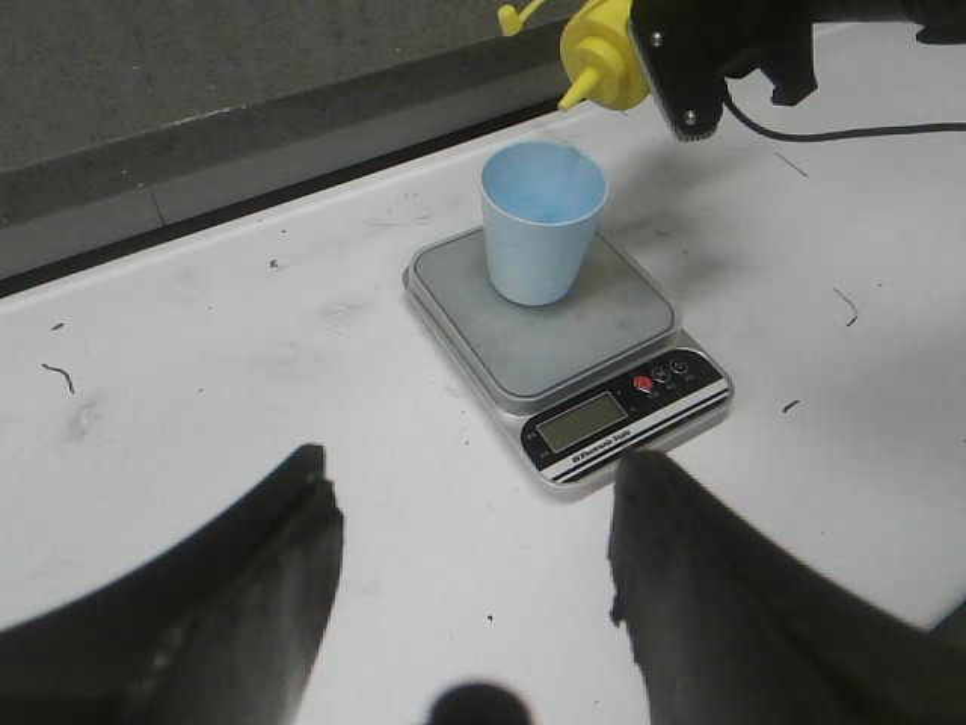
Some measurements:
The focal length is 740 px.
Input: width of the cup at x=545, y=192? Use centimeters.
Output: 6.5 cm
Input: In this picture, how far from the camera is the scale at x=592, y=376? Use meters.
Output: 0.454 m
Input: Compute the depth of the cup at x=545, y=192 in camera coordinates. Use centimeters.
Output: 47.0 cm
